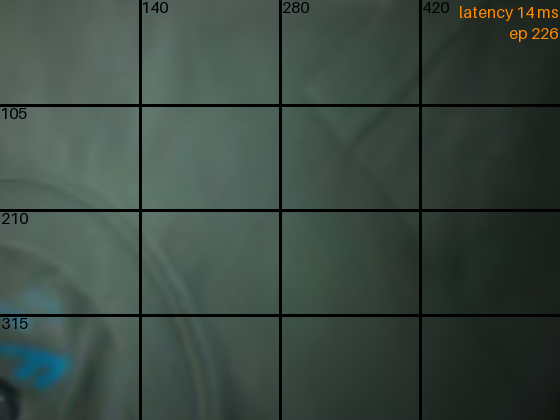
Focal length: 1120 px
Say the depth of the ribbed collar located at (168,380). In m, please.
0.282 metres
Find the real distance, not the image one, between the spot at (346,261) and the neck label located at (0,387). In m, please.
0.115 metres
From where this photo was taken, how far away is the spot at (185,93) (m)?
0.299 metres
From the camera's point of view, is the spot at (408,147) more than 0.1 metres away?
yep
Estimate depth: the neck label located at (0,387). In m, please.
0.317 metres
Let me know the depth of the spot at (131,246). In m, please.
0.297 metres
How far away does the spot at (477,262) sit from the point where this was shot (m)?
0.247 metres
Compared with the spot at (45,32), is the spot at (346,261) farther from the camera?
nope
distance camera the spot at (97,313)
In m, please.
0.300 metres
